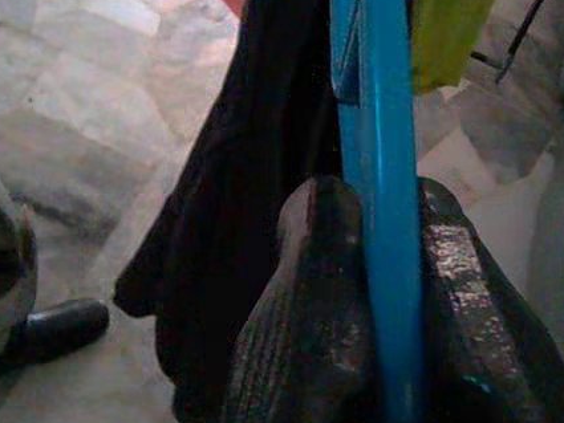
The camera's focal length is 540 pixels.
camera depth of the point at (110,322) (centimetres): 77.3
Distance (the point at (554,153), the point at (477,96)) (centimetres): 19.3
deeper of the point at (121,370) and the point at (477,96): point at (477,96)
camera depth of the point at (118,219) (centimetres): 84.4
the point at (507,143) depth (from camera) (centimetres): 100.8
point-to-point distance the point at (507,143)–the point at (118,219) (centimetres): 72.7
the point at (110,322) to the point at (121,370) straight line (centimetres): 6.8
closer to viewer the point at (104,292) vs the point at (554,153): point at (104,292)
